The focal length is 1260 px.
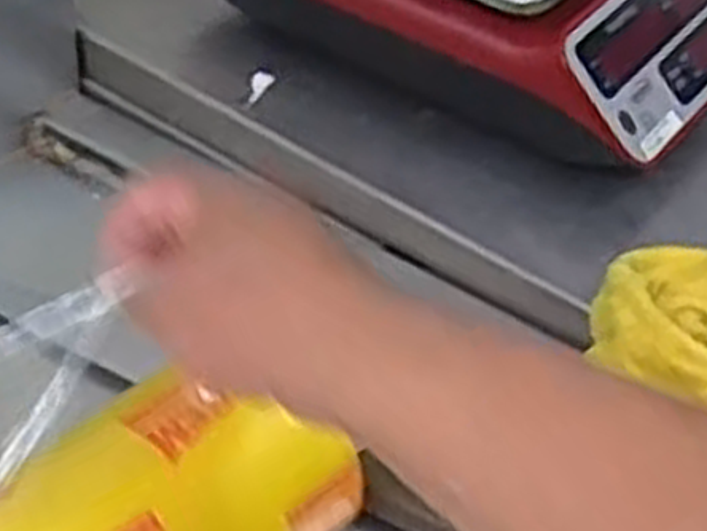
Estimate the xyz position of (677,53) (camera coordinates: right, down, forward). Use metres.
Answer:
(0.185, -0.123, 0.761)

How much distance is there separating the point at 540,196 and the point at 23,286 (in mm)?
301

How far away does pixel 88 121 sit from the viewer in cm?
81.4

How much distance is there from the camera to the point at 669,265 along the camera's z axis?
654 mm

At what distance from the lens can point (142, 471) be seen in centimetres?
51.0

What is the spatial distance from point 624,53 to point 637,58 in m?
0.013

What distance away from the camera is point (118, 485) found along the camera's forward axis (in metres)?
0.503

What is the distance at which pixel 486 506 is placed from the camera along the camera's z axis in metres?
0.384

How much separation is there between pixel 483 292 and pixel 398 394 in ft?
1.042

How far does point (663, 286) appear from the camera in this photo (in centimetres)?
64.7

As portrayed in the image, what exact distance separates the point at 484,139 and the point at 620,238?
9.8cm

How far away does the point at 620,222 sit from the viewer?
28.96 inches

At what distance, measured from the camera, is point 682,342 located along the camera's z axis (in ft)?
1.966

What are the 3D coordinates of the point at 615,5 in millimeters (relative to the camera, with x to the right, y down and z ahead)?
(142, -143, 721)

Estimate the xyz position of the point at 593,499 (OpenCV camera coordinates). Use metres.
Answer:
(0.067, 0.067, 0.368)

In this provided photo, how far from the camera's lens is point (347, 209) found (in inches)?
29.63
